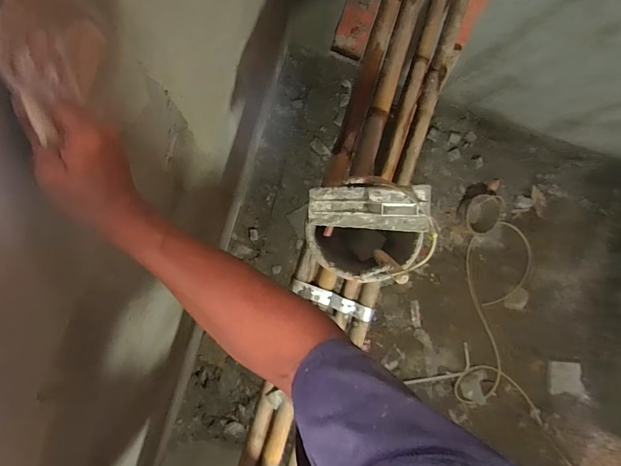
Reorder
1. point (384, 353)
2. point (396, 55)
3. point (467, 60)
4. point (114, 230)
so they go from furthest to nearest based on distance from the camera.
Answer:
point (384, 353)
point (467, 60)
point (396, 55)
point (114, 230)

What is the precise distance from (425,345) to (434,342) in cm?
6.3

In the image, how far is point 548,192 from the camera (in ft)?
7.45

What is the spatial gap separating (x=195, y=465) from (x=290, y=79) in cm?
220.6

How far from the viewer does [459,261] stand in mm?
2417

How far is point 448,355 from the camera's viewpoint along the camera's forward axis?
7.947 ft

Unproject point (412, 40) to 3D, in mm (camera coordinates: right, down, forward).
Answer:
(279, -528, 1022)

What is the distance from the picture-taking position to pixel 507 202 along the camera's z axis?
2410 millimetres

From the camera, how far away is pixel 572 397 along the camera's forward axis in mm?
2285

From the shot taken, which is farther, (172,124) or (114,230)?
(172,124)

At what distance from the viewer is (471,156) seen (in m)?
2.38

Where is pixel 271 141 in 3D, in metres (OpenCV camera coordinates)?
(-0.246, -0.574, 2.358)

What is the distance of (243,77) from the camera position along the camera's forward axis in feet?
3.90

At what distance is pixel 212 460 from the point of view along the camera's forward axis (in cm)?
198.4

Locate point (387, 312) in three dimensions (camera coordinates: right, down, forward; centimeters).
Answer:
(50.4, 52.0, 252.9)

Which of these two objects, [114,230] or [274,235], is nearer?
[114,230]

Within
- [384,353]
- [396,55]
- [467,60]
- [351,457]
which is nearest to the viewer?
[351,457]

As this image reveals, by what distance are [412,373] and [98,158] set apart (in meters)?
2.51

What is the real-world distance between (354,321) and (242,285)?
76.6 cm

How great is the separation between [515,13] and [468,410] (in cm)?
216.9

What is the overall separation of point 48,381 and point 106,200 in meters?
0.34

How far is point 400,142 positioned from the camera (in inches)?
41.05
